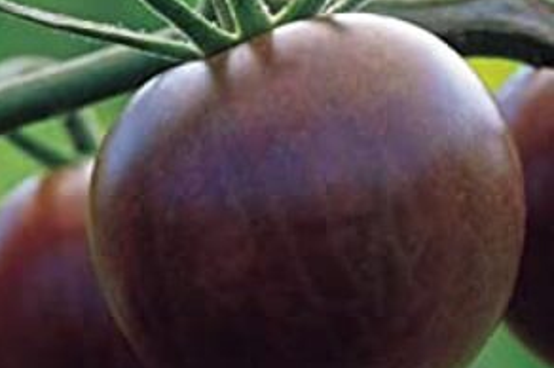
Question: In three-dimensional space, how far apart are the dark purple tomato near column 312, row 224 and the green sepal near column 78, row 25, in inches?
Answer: Approximately 0.9 inches.

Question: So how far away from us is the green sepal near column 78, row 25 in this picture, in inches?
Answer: Approximately 12.8 inches.

